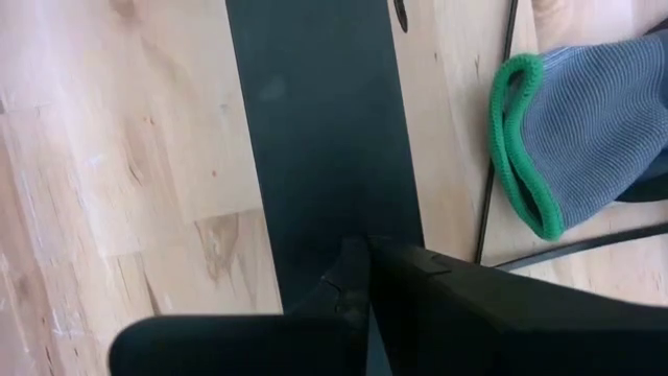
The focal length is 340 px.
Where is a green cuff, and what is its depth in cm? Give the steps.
Position in the image: (513, 153)
Opposite edges: (510, 60), (532, 229)
Span in the image = √((532 - 510)² + (229 - 60)²) = 170 px
Physical span ≈ 7.1 cm
Depth = focal length · physical span / span in the image = 340 · 7.1 / 170 = 14.2 cm
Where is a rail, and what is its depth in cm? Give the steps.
Position in the image: (318, 137)
Opposite edges: (253, 156), (406, 129)
Span in the image = √((406 - 253)² + (156 - 129)²) = 155 px
Physical span ≈ 7.2 cm
Depth = focal length · physical span / span in the image = 340 · 7.2 / 155 = 15.8 cm
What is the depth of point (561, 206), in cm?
13.7
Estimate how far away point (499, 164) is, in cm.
14.5
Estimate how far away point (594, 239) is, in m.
0.16
